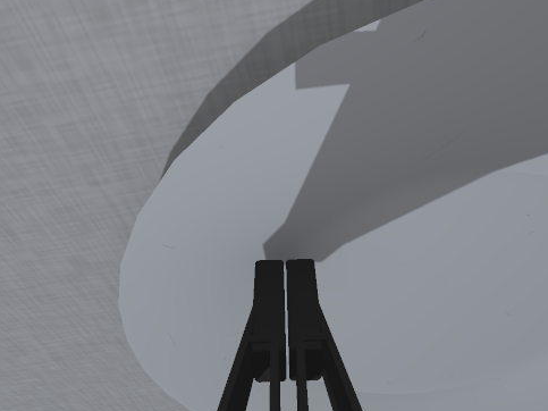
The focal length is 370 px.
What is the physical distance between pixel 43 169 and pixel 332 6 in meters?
0.10

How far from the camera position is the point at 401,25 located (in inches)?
3.00

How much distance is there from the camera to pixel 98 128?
0.11 meters

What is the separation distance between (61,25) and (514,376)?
9.73 inches

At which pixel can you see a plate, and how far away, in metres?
[426, 217], 0.124 metres

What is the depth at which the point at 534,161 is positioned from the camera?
4.26 inches

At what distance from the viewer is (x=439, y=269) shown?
14.0 centimetres

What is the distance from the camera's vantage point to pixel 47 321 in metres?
0.17

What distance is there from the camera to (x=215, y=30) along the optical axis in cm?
9.4

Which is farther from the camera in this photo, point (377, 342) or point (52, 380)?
point (52, 380)

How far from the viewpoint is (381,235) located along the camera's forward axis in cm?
12.9

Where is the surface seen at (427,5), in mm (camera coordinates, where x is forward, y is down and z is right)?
(74, -40, 31)

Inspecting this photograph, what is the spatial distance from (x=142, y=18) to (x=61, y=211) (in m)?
0.07

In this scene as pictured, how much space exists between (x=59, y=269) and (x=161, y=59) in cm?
9.7

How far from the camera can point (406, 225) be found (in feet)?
0.41

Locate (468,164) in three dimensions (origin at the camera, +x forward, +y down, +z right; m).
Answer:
(0.109, -0.012, 0.058)
